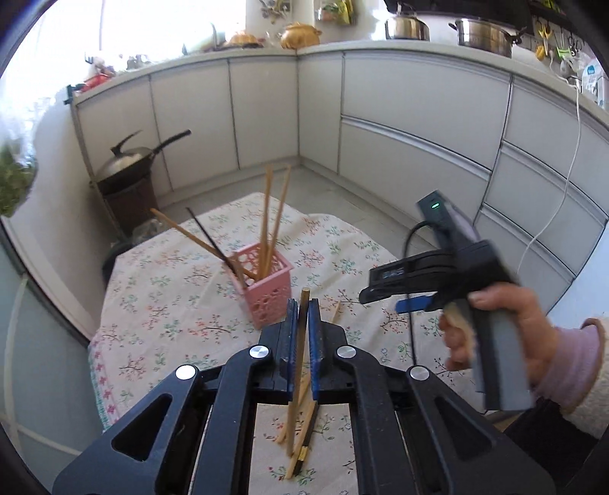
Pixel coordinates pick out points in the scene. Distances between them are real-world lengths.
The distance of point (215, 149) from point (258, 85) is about 422 millimetres.
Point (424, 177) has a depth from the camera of 760 millimetres.
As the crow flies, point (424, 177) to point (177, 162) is 1145 millimetres.
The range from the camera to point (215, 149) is 1115 millimetres.
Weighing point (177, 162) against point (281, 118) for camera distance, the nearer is point (177, 162).
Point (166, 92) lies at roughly 779 millimetres from the camera.
